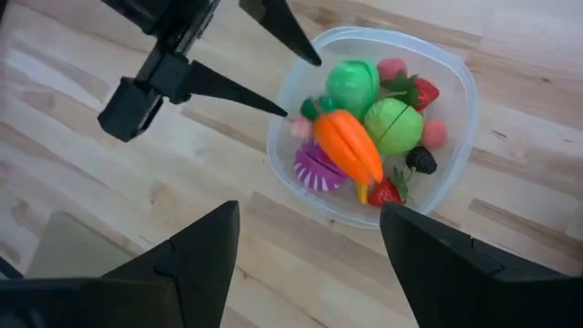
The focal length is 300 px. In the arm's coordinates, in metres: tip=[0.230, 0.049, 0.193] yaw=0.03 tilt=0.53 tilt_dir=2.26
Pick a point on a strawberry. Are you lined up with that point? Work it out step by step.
Strawberry: pixel (392, 190)
Where the gripper would land: (366, 194)
Gap right in the picture ≈ 0.023 m
Gap up in the picture ≈ 0.002 m
Picture right, in the arm's axes = (cos(yaw), sin(yaw)) = (cos(0.03), sin(0.03)) = (1.000, 0.030)
Picture up, in the arm's axes = (-sin(yaw), cos(yaw)) = (-0.030, 1.000)
Move = gap right * picture right + gap up * picture up = 0.023 * (1.000, 0.030) + 0.002 * (-0.030, 1.000) = (0.023, 0.003) m
Target = tip + move = (0.230, 0.049) + (0.023, 0.003) = (0.253, 0.052) m
Length of the move = sqrt(0.023^2 + 0.003^2) = 0.023 m
Lined up (within 0.02 m)? 0.023 >= 0.02, so no
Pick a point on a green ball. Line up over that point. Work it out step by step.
Green ball: pixel (352, 83)
Where the gripper would land: (366, 194)
Gap right in the picture ≈ -0.008 m
Gap up in the picture ≈ 0.098 m
Picture right, in the arm's axes = (cos(yaw), sin(yaw)) = (cos(0.03), sin(0.03)) = (1.000, 0.030)
Picture up, in the arm's axes = (-sin(yaw), cos(yaw)) = (-0.030, 1.000)
Move = gap right * picture right + gap up * picture up = -0.008 * (1.000, 0.030) + 0.098 * (-0.030, 1.000) = (-0.011, 0.098) m
Target = tip + move = (0.230, 0.049) + (-0.011, 0.098) = (0.219, 0.147) m
Length of the move = sqrt((-0.011)^2 + 0.098^2) = 0.099 m
Lined up before the move (within 0.02 m)? 0.099 >= 0.02, so no
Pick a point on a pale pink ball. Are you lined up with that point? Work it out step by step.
Pale pink ball: pixel (434, 138)
Where the gripper would land: (366, 194)
Gap right in the picture ≈ 0.061 m
Gap up in the picture ≈ 0.052 m
Picture right, in the arm's axes = (cos(yaw), sin(yaw)) = (cos(0.03), sin(0.03)) = (1.000, 0.030)
Picture up, in the arm's axes = (-sin(yaw), cos(yaw)) = (-0.030, 1.000)
Move = gap right * picture right + gap up * picture up = 0.061 * (1.000, 0.030) + 0.052 * (-0.030, 1.000) = (0.059, 0.054) m
Target = tip + move = (0.230, 0.049) + (0.059, 0.054) = (0.289, 0.103) m
Length of the move = sqrt(0.059^2 + 0.054^2) = 0.080 m
Lined up (within 0.02 m)? 0.080 >= 0.02, so no
